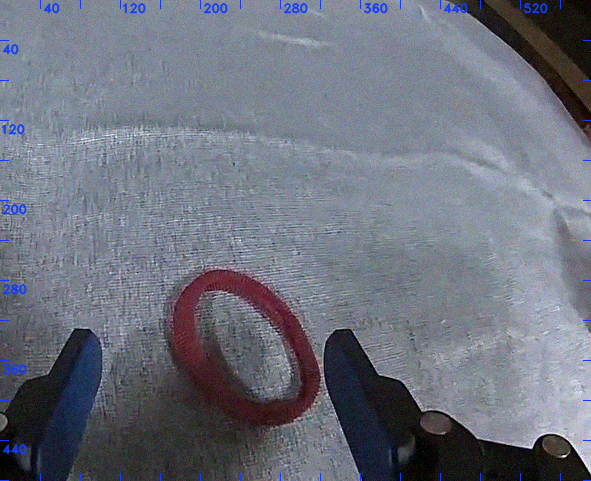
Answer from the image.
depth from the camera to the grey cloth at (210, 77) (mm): 230
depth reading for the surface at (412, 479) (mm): 72
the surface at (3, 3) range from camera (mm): 210
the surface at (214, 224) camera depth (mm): 175
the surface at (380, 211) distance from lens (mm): 215
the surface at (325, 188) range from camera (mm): 211
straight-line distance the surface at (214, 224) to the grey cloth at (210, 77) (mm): 102
